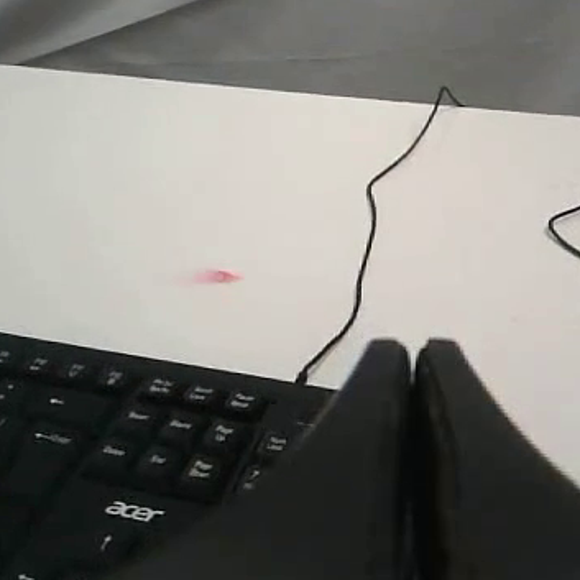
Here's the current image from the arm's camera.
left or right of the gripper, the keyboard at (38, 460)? Looks like left.
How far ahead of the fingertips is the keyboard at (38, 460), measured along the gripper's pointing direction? I'd say 0.164m.
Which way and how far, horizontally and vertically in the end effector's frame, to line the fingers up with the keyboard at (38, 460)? Move 0.141m to the left and 0.127m down.
